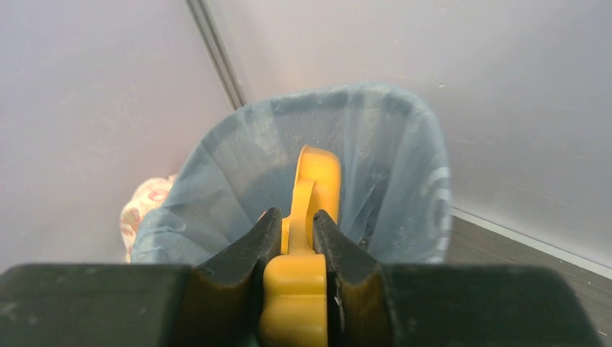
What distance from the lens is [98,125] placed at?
57.0 centimetres

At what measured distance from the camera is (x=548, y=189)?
43.6 centimetres

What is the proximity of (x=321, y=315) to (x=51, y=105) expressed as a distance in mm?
618

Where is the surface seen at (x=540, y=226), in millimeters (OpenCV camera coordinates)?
(376, 77, 486)

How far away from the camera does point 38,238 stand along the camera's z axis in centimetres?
55.9

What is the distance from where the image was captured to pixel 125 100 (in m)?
0.59

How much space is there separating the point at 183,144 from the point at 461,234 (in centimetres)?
60.6

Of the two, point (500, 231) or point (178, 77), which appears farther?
point (178, 77)

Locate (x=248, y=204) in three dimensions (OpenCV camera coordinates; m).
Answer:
(-0.065, 0.033, 0.378)

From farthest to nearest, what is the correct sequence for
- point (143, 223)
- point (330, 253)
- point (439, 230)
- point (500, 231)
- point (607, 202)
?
point (500, 231) > point (607, 202) > point (143, 223) > point (439, 230) > point (330, 253)

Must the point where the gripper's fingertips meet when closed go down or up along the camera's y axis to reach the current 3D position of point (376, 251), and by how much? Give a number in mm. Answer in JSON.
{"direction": "down", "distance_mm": 68}

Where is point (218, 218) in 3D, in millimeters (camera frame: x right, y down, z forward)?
(-89, 44, 331)

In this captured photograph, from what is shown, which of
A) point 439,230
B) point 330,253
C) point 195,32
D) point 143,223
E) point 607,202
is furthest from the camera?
point 195,32

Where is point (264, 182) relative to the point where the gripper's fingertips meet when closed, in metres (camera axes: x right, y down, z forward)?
(-0.043, -0.012, 0.236)

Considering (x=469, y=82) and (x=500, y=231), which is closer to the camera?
(x=469, y=82)

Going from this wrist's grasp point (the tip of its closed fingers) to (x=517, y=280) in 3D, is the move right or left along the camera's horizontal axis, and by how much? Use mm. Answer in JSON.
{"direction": "right", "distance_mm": 26}

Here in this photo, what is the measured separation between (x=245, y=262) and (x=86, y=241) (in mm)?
698

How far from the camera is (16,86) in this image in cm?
46.6

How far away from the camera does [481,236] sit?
0.52 meters

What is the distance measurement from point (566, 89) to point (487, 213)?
255 millimetres

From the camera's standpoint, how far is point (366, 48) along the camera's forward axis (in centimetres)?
46.5

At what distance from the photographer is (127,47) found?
56.0 centimetres

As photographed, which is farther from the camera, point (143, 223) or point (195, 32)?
point (195, 32)

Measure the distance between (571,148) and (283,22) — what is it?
454mm

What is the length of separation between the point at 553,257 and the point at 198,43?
2.482 ft

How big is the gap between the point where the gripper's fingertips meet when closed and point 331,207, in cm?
4.9

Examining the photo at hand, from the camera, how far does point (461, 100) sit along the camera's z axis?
427mm
